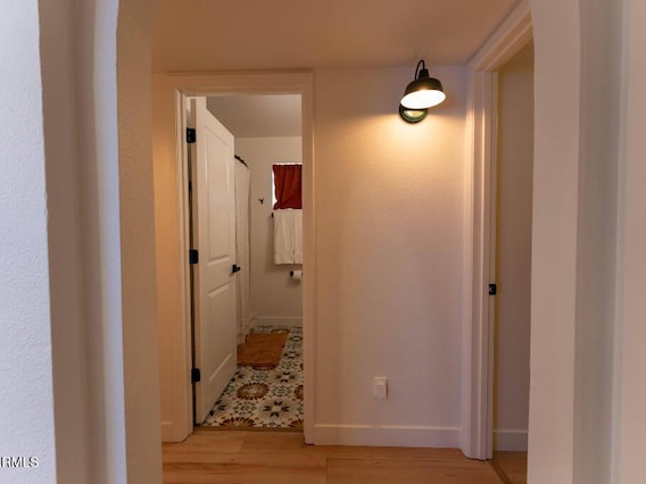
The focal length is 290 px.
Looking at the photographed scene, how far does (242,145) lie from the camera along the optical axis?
3.76 m

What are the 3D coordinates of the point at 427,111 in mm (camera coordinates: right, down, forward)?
(592, -743, 1669)

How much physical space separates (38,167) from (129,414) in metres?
0.52

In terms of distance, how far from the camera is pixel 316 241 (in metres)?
1.73

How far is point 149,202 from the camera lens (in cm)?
69

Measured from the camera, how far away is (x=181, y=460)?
1632 millimetres

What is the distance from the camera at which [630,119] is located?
486 millimetres

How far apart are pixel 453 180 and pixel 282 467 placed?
187cm

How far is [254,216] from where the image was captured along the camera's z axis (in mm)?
3804

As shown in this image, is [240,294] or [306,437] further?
[240,294]

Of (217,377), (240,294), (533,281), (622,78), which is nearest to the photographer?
(622,78)

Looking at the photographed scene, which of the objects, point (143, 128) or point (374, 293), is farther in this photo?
point (374, 293)

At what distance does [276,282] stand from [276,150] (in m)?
1.73

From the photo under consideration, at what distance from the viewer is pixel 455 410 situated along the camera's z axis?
173 centimetres

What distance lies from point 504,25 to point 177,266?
205cm

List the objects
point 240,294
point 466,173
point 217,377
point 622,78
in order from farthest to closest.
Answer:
point 240,294 → point 217,377 → point 466,173 → point 622,78

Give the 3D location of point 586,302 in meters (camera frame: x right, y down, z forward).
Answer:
(0.46, 0.11, 0.52)

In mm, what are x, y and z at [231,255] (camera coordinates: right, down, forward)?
(-772, 109, 2439)

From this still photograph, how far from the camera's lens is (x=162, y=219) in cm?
173

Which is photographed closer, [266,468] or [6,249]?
[6,249]

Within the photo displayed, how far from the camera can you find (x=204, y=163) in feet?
6.26

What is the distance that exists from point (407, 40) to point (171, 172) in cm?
147

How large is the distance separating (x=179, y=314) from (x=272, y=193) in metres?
2.31
